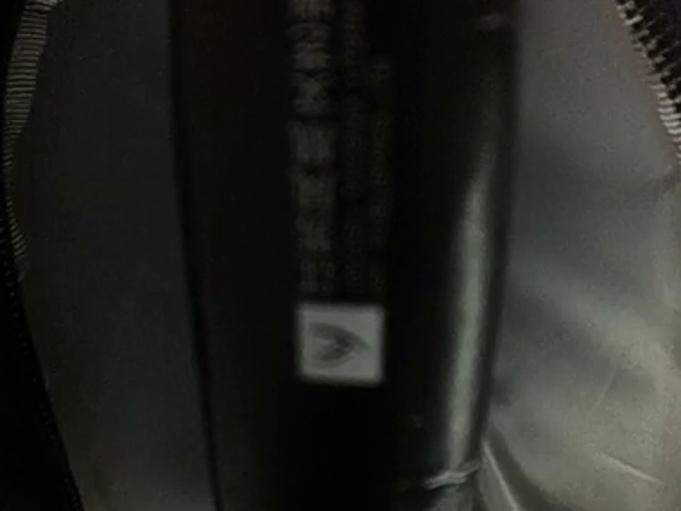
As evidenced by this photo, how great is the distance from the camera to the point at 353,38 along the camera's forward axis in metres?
0.040

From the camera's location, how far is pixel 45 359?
9.9 cm

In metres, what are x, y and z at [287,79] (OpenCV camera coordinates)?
(-0.004, -0.012, 0.041)

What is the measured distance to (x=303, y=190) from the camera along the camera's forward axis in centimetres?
4.3

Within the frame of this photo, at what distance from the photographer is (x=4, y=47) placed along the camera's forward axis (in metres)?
0.077

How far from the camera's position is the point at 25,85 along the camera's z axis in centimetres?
8.3

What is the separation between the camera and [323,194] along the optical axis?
43 mm

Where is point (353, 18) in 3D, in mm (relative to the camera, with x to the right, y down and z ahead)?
(1, -16, 39)

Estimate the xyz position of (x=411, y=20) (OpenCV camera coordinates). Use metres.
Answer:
(0.005, -0.016, 0.039)

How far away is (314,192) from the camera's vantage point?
4.3 centimetres

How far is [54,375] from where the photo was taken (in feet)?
0.330

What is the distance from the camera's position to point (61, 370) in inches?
4.02
